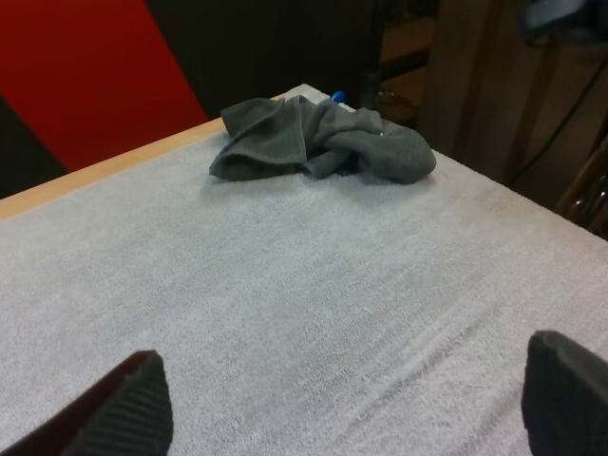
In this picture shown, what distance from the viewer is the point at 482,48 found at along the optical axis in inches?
56.13

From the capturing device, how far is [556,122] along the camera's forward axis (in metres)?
1.373

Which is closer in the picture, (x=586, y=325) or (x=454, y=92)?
(x=586, y=325)

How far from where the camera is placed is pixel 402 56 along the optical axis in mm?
2270

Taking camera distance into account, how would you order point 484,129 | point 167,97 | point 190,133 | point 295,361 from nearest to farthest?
point 295,361 → point 190,133 → point 167,97 → point 484,129

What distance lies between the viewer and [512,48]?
1.359 metres

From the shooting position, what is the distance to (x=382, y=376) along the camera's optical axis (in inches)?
20.71

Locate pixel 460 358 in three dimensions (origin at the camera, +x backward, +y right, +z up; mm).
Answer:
(-546, 136, -113)

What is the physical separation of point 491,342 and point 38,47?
31.80 inches

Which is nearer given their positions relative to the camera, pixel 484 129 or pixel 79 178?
pixel 79 178

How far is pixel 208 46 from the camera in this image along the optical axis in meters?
1.130

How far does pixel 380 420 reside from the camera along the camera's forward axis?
0.492 metres

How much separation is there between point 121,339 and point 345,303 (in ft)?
0.718

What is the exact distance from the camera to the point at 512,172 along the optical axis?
154.0 centimetres

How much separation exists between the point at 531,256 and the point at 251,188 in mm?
345

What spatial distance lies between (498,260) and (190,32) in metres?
0.739

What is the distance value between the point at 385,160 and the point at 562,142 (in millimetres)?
835

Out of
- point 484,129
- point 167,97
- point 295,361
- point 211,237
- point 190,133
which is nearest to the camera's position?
point 295,361

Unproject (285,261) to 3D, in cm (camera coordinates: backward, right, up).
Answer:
(-63.3, -3.3, -2.6)

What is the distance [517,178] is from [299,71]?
64.2cm

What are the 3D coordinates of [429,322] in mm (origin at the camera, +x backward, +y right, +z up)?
(-579, 114, -84)

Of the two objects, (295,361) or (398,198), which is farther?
(398,198)

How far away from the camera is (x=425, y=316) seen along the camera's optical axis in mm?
584
